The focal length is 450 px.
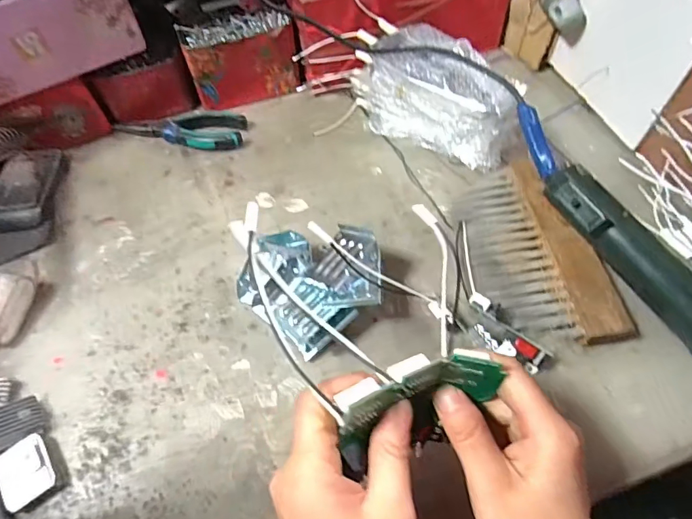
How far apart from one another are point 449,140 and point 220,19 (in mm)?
304

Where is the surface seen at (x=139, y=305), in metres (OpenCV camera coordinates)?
(-0.190, 0.042, 0.417)

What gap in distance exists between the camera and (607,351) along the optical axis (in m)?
0.368

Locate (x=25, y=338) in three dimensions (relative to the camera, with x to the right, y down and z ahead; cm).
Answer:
(-28.8, 7.1, 40.8)

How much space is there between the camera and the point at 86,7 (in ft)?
1.449

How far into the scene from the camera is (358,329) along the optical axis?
15.48 inches

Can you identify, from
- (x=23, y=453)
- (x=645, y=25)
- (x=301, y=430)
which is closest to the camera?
(x=301, y=430)

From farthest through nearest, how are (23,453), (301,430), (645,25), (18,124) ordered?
(18,124) > (645,25) > (23,453) > (301,430)

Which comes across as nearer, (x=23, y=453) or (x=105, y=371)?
(x=23, y=453)

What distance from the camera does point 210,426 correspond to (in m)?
0.354

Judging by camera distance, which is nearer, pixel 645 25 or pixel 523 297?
pixel 523 297

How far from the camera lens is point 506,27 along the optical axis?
1.899 feet

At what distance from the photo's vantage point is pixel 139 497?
329 millimetres

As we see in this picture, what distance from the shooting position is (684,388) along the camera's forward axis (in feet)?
1.138

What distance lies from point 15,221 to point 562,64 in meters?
0.633

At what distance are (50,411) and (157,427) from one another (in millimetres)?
95

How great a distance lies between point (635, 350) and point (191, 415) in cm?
36.0

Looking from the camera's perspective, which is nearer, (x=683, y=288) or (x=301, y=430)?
(x=301, y=430)

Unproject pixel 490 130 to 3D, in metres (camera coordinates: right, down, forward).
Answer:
(0.139, -0.124, 0.436)

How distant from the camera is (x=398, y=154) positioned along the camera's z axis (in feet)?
1.660

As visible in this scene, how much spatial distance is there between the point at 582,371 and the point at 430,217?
0.181 m

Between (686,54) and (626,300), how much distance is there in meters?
0.223

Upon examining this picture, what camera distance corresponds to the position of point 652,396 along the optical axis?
343 mm
